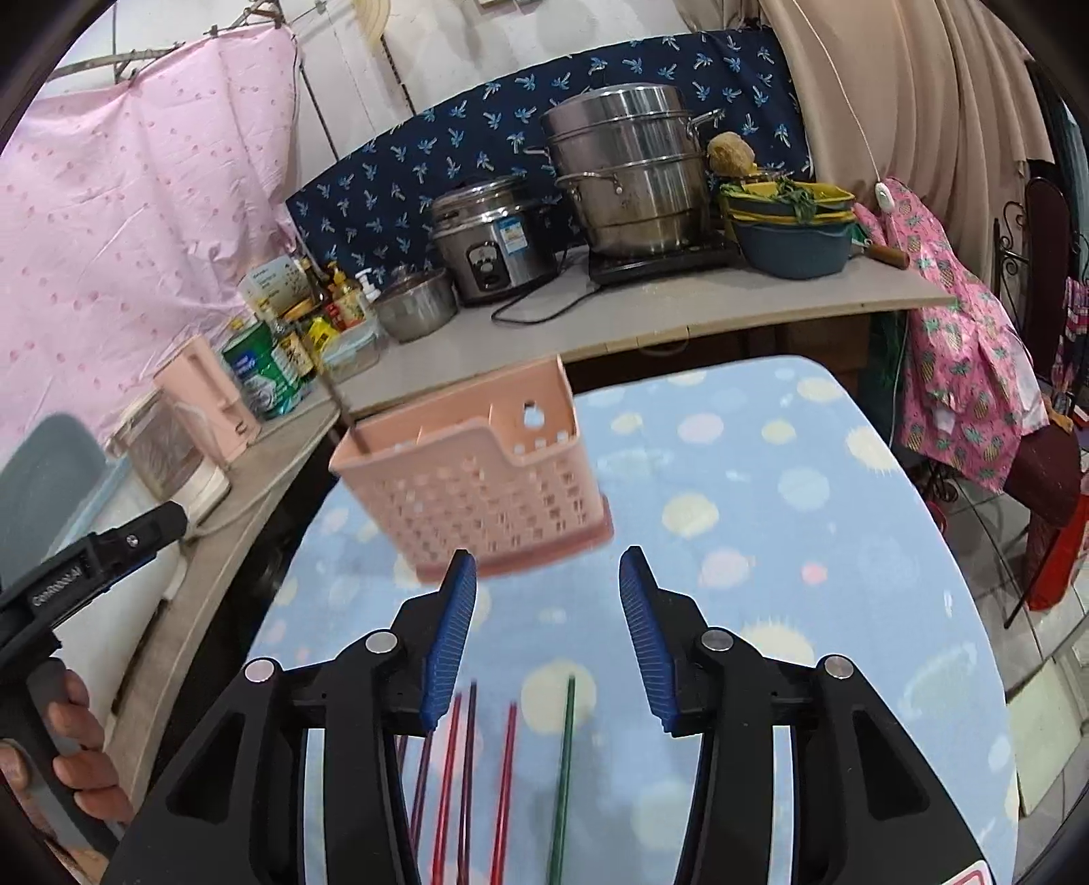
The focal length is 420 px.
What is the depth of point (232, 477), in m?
0.58
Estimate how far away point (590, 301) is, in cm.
70.1
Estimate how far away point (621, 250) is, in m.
0.69
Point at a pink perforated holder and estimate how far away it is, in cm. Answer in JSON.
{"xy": [482, 465], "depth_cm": 28.3}
